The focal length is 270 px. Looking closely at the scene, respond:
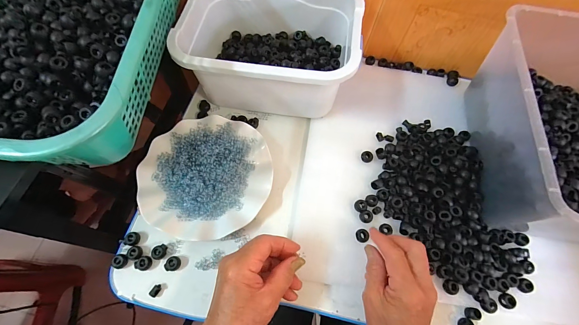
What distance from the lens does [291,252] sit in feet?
1.027

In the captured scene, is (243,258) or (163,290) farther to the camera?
(163,290)

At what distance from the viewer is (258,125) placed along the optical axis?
449 millimetres

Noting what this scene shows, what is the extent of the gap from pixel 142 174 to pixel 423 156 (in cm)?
41.0

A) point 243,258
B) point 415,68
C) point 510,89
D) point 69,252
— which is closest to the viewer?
point 243,258

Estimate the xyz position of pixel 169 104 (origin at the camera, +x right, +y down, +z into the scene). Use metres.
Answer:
(-0.269, -0.129, 0.612)

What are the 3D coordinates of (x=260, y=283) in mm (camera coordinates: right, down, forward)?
(-29, 123, 278)

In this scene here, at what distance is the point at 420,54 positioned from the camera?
1.631 feet

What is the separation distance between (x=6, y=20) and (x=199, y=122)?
22.8 centimetres

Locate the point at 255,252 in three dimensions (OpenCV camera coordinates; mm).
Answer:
(-35, 92, 278)

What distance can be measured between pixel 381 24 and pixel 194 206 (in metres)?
0.418

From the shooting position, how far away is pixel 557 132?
1.269 ft

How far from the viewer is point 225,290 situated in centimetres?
26.4

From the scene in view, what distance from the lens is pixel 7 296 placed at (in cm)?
93.3

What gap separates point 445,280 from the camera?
13.74 inches

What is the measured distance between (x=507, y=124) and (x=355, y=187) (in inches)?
8.08

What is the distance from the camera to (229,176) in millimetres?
390

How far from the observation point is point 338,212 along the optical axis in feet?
1.256

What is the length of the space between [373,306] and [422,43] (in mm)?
429

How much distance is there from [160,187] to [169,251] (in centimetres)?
8.8

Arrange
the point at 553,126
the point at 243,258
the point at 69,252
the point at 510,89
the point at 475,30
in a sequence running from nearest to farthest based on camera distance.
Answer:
the point at 243,258
the point at 510,89
the point at 553,126
the point at 475,30
the point at 69,252

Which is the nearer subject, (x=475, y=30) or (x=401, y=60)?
(x=475, y=30)

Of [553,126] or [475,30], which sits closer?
[553,126]
